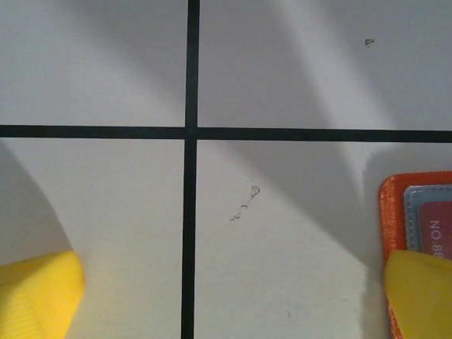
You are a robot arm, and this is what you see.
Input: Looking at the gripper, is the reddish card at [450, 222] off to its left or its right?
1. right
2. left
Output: 1
